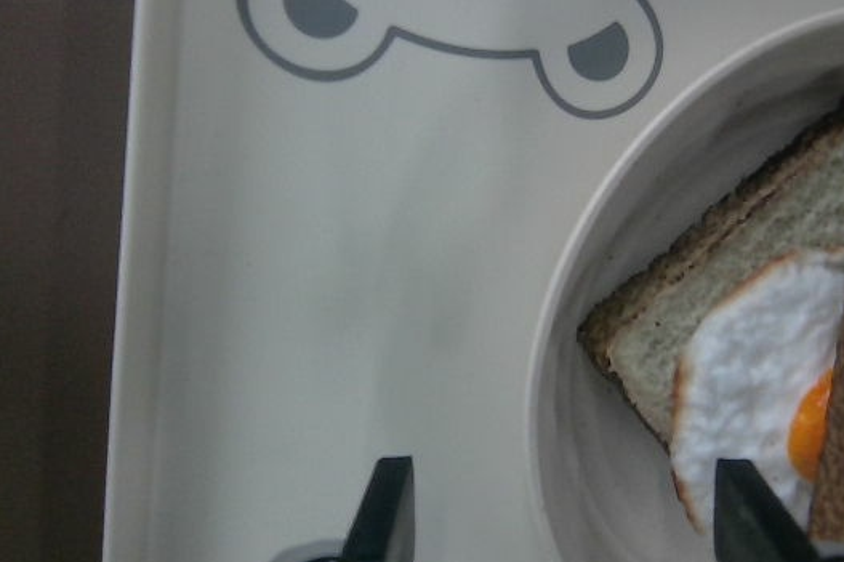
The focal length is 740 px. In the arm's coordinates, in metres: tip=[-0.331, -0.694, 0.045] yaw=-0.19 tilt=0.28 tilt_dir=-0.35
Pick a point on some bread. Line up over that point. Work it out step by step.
Bread: pixel (804, 199)
Going straight down, the gripper lands at: (506, 418)
Gap right in the picture ≈ 0.081 m
Gap up in the picture ≈ 0.058 m
Picture right, in the arm's axes = (cos(yaw), sin(yaw)) = (cos(-0.19), sin(-0.19)) = (0.982, -0.189)
Picture up, in the arm's axes = (-sin(yaw), cos(yaw)) = (0.189, 0.982)
Move = gap right × picture right + gap up × picture up = 0.081 × (0.982, -0.189) + 0.058 × (0.189, 0.982) = (0.091, 0.042) m
New position = tip + move = (-0.331, -0.694) + (0.091, 0.042) = (-0.240, -0.652) m
Distance to move = √(0.091² + 0.042²) = 0.100 m
Already lined up (within 0.02 m)? 0.100 ≥ 0.02, so no
